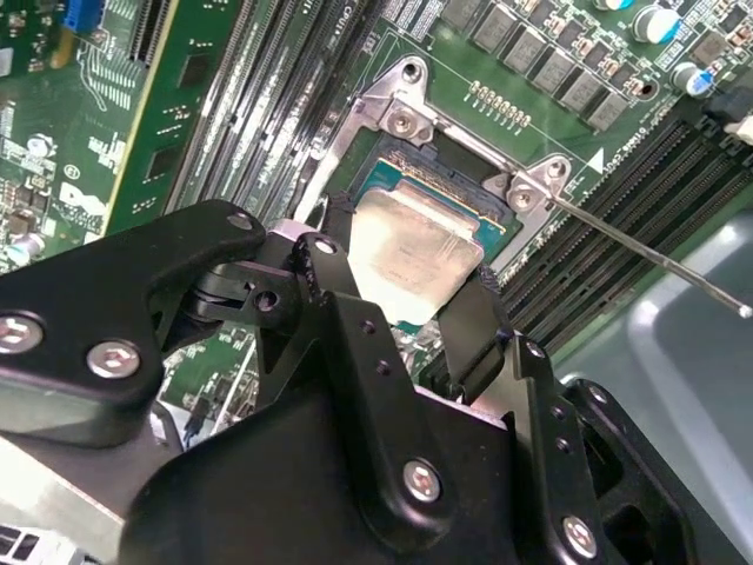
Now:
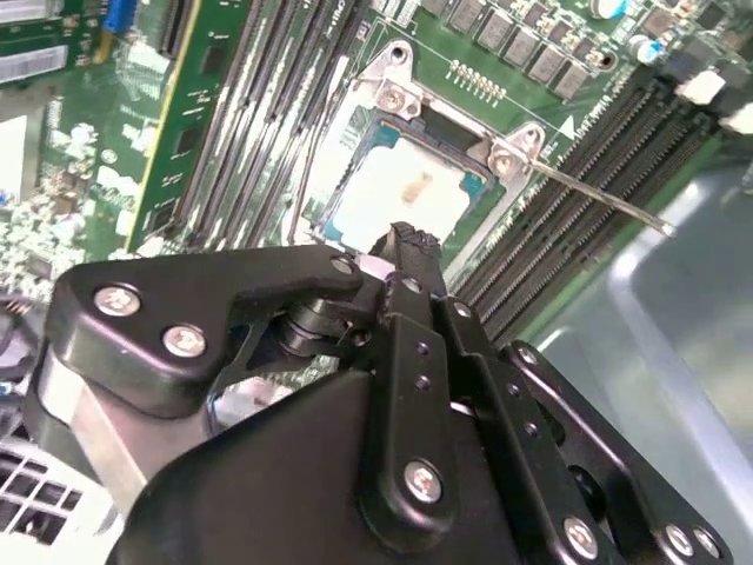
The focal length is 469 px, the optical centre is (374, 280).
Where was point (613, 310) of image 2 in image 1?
[634, 360]
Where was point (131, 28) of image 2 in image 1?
[97, 27]
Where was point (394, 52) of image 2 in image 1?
[406, 69]
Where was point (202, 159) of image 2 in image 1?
[181, 180]
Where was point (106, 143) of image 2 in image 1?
[68, 156]
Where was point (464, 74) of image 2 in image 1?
[484, 98]
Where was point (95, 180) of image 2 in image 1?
[57, 198]
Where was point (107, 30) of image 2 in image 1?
[67, 29]
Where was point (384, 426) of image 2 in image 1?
on the gripper
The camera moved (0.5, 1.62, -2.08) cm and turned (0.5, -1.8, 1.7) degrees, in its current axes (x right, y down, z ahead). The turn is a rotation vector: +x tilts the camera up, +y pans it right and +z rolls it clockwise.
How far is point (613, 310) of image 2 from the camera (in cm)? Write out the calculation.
Match in image 1: (634, 360)
Lens distortion: small
Corrected for the turn = (634, 360) rotated by (-0.5, 1.8, -1.7) degrees = (656, 358)
Parallax in y = 358 − 310 = 48 px
Pixels from centre = 358 − 280 = 78 px
Depth = (focal length × move down − pixels from centre × move ahead) ÷ parallax = (469 × 1.62 − 78 × (-2.08)) ÷ 48 = (759.78 − (-162.24)) ÷ 48 = 922.02 ÷ 48 = 19.2 cm
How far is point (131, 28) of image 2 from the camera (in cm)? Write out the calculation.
Match in image 1: (97, 27)
Lens distortion: small
Corrected for the turn = (97, 27) rotated by (-0.5, 1.8, -1.7) degrees = (111, 45)
Parallax in x = 111 − 131 = -20 px
Pixels from centre = 111 − 374 = -263 px
Depth = (focal length × move right − pixels from centre × move ahead) ÷ parallax = (469 × 0.5 − (-263) × (-2.08)) ÷ (-20) = (234.5 − 547.04) ÷ (-20) = -312.54 ÷ (-20) = 15.6 cm
